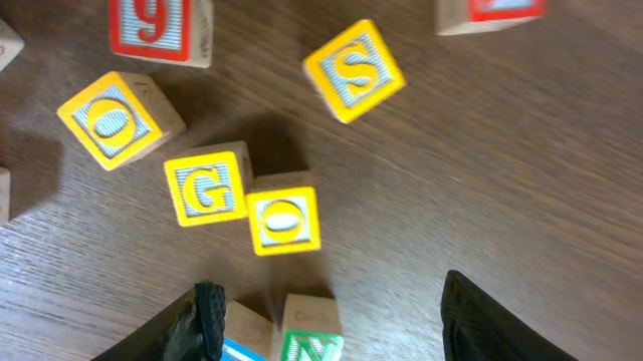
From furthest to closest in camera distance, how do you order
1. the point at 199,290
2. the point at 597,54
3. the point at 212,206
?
the point at 597,54
the point at 212,206
the point at 199,290

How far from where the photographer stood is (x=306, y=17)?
0.154m

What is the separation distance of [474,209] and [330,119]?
9.7 centimetres

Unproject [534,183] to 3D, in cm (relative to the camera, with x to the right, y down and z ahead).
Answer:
(12.0, 0.1, 18.3)

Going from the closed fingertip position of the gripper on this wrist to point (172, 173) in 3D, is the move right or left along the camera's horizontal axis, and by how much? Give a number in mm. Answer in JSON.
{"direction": "left", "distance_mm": 63}

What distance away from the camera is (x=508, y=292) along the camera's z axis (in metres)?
0.200

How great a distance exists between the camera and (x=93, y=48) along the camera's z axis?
0.497 ft

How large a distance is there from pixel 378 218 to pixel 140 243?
132 mm

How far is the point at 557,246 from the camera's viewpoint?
0.194m

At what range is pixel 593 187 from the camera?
185 mm

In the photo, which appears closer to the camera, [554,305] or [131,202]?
[131,202]

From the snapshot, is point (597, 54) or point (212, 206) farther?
point (597, 54)

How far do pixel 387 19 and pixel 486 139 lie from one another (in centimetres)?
8.2

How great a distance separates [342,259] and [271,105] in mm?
94

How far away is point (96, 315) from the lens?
0.187 m

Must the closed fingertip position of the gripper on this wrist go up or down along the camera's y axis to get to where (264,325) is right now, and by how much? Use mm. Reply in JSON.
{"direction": "down", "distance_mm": 50}

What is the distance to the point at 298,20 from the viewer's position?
15.4cm

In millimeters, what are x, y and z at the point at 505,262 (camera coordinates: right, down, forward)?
(111, 49, 195)

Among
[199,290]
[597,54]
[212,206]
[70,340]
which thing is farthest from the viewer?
[70,340]

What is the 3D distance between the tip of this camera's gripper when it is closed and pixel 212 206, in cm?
7.1

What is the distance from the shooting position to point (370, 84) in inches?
5.26

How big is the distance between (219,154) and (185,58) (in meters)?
0.040

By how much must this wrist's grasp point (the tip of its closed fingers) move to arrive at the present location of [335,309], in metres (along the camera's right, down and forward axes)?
(0.008, 0.039, 0.089)

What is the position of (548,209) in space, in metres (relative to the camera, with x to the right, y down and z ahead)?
(0.131, 0.016, 0.187)

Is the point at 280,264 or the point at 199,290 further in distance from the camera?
the point at 280,264

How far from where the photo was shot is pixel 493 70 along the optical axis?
0.543ft

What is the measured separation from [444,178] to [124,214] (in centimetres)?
17.4
